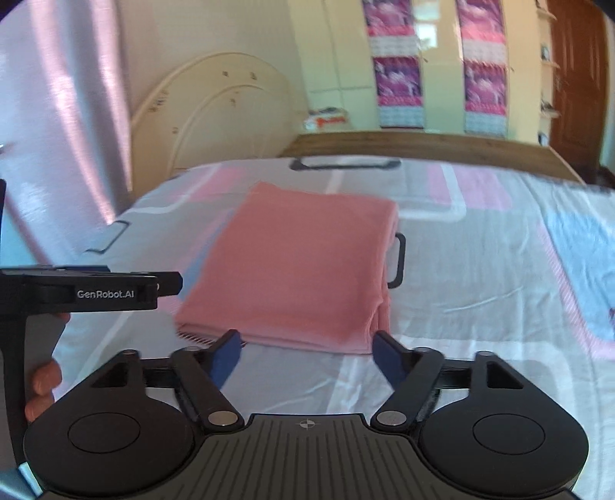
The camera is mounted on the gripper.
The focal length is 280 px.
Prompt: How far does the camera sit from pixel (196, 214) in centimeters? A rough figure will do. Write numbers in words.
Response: Fifty-three centimetres.

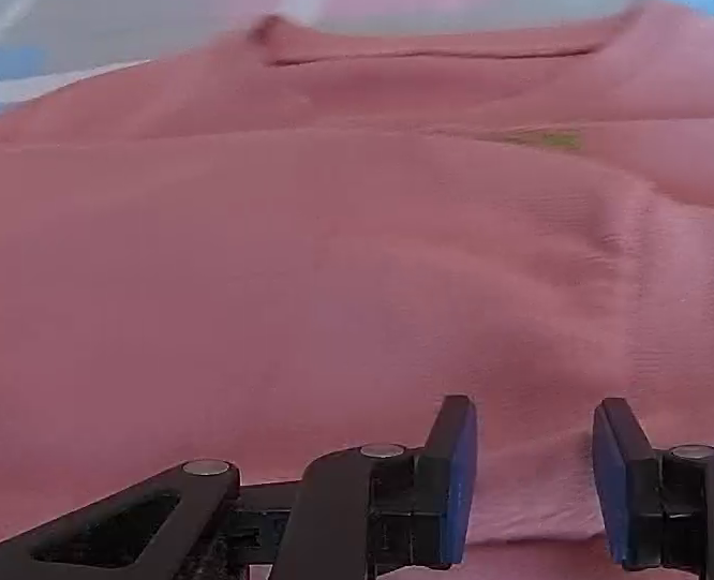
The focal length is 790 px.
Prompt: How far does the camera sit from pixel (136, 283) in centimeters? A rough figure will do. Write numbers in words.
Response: Twenty-six centimetres.

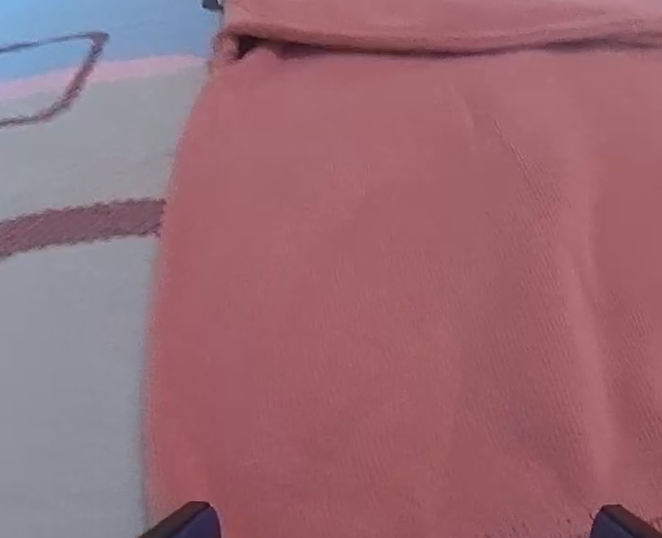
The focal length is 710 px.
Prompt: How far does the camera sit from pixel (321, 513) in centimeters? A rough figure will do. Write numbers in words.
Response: Seventeen centimetres.

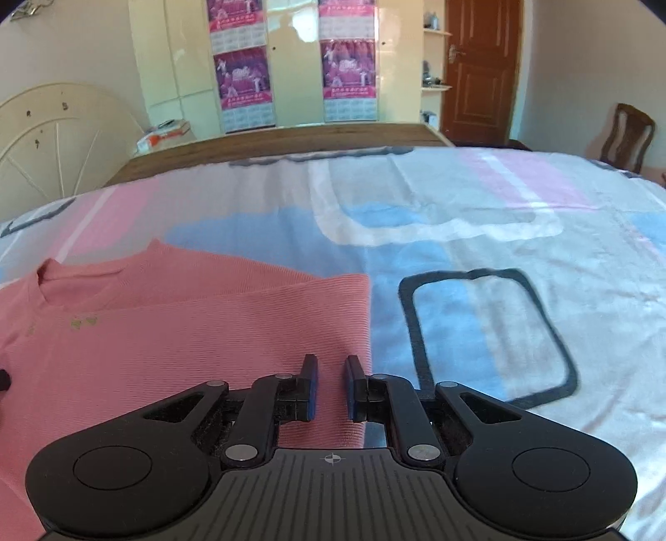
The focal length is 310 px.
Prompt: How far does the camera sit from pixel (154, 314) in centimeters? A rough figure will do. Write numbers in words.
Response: Nineteen centimetres.

